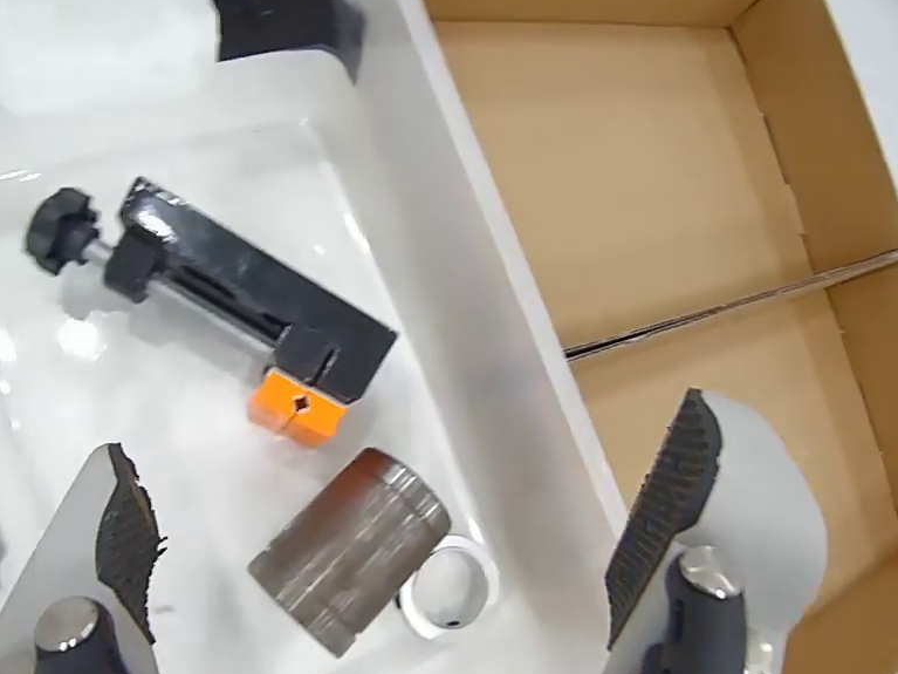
gripper opening for the grey metal cylinder - 0.048 m
length estimate for the grey metal cylinder - 0.069 m
range to the grey metal cylinder - 0.214 m
